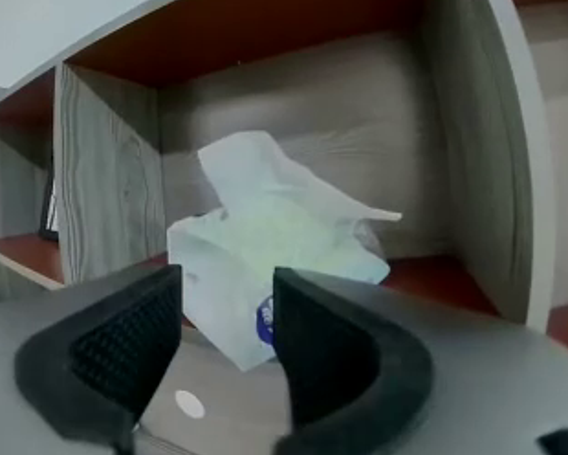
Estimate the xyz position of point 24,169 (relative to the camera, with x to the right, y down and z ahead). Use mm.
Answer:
(-440, -68, 344)

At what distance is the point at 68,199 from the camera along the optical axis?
0.191 metres

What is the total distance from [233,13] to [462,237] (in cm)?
23.7

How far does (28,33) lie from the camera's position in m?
0.348

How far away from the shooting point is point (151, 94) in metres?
0.268

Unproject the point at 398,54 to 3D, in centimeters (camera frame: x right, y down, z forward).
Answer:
(10.7, -14.1, 20.5)

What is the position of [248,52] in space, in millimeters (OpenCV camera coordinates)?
(-28, -158, 216)

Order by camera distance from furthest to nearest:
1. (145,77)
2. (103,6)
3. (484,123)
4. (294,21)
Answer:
1. (103,6)
2. (145,77)
3. (294,21)
4. (484,123)

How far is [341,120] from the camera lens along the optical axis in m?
0.234

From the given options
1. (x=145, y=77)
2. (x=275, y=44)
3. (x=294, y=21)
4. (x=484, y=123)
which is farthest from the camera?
(x=145, y=77)

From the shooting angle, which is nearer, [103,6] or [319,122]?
[319,122]

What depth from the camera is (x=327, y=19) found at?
173 millimetres

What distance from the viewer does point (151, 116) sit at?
27.3 centimetres

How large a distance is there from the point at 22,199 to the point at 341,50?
53.3 centimetres

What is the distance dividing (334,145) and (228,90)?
0.124m

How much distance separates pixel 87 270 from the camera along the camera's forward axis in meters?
0.214

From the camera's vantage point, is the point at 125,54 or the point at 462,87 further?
the point at 125,54

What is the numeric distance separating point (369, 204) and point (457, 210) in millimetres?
72

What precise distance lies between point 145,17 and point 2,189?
0.421 m

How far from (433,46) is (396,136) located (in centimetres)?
7.9

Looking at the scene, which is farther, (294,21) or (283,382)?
(283,382)

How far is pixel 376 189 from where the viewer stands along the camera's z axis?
0.787 ft

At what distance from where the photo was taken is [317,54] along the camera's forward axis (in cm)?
22.3
